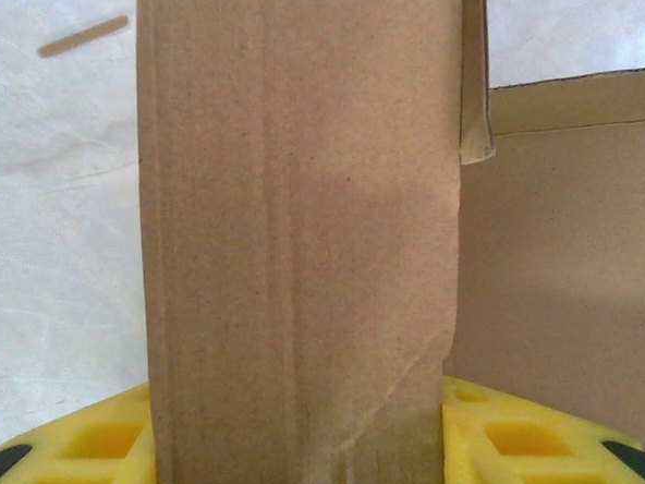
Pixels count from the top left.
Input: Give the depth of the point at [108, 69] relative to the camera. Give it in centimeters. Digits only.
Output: 18.3
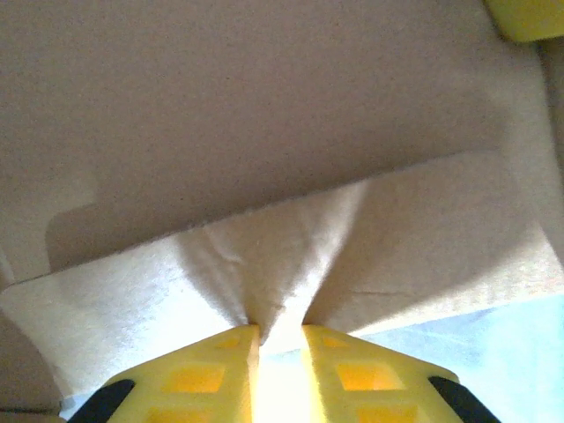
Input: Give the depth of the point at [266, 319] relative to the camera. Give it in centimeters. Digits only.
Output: 9.7
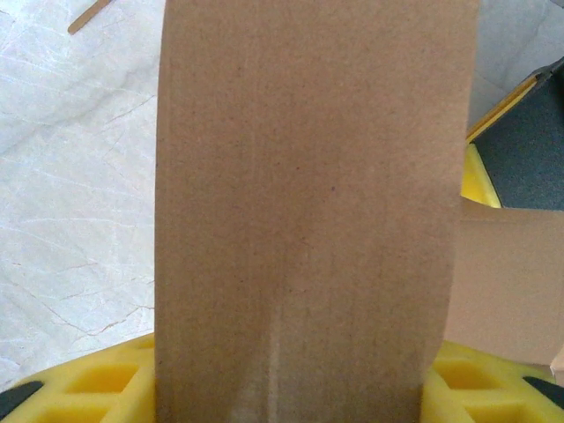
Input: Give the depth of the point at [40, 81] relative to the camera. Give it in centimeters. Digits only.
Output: 19.5
